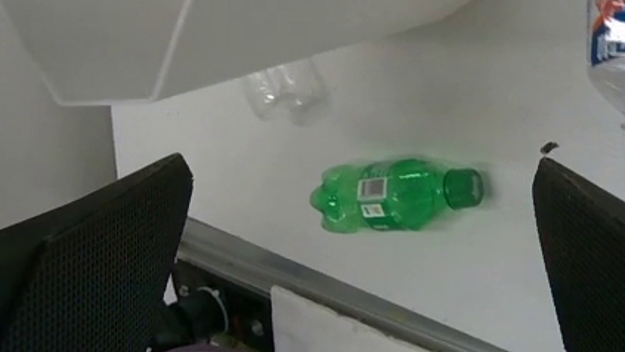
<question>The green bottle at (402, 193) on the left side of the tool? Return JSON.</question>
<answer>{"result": false}</answer>
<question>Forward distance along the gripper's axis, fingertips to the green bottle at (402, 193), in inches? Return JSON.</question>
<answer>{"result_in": 6.1}</answer>
